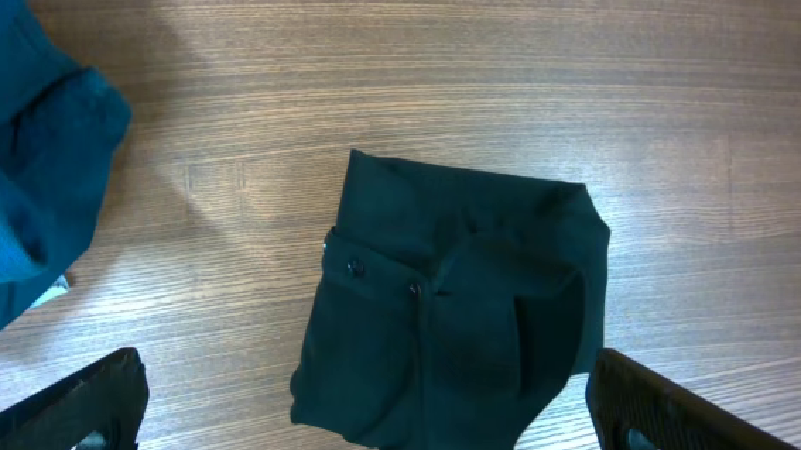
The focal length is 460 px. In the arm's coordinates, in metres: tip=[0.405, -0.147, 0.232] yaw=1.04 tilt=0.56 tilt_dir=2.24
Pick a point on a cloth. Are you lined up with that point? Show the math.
Cloth: pixel (452, 335)
Going straight down, the gripper lands at: (294, 276)
Gap right in the picture ≈ 0.094 m
Gap up in the picture ≈ -0.030 m
Picture right, in the arm's axes = (cos(yaw), sin(yaw)) = (cos(1.04), sin(1.04)) = (0.506, 0.862)
Picture up, in the arm's axes = (-sin(yaw), cos(yaw)) = (-0.862, 0.506)
Move = gap right × picture right + gap up × picture up = 0.094 × (0.506, 0.862) + (-0.030) × (-0.862, 0.506) = (0.073, 0.066) m
New position = tip + move = (0.405, -0.147) + (0.073, 0.066) = (0.478, -0.081) m
Length of the move = √(0.073² + 0.066²) = 0.098 m
Lined up (within 0.02 m)? 0.098 ≥ 0.02, so no
